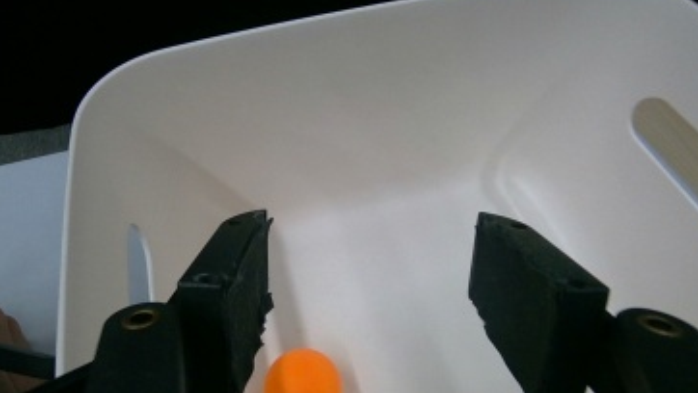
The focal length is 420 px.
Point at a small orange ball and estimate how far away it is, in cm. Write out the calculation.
Pixel: (303, 390)
Edge pixels: (263, 391), (342, 391)
Size in the image = 342 - 263 = 79 px
Actual size: about 4.2 cm
Depth = focal length * actual size / size in the image = 420 * 4.2 / 79 = 22.3 cm
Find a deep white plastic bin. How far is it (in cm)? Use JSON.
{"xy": [403, 103], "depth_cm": 23.4}
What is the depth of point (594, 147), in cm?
24.2
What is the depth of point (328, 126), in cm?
23.1
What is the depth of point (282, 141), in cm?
22.9
